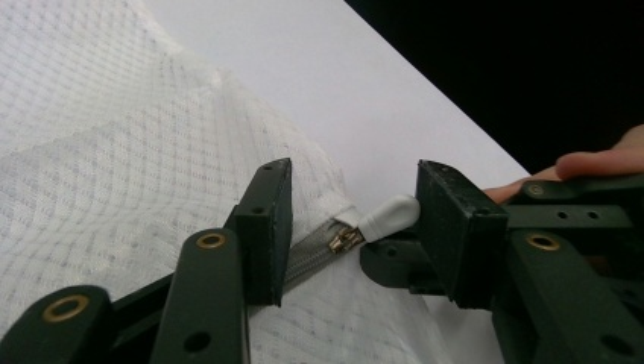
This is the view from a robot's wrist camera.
Tell me how far into the scene the surface at (x=337, y=311) sits, measured from the camera. Answer in cm. Leave out the unit. Answer: 16.1
Estimate the true distance between the surface at (x=78, y=241) and the surface at (x=337, y=311). Answer in cm. Leave out the unit. Answer: 11.5
I need to know: is the surface at (x=419, y=287) nearer the camera than the surface at (x=307, y=122) is? Write 1 for yes and 0 for no. Answer: 1
Along the viewing direction, how far away is the surface at (x=480, y=244), in cm? Leave out the unit. Answer: 7.4
the depth at the surface at (x=453, y=105), in cm? Leave out the unit. Answer: 34.7
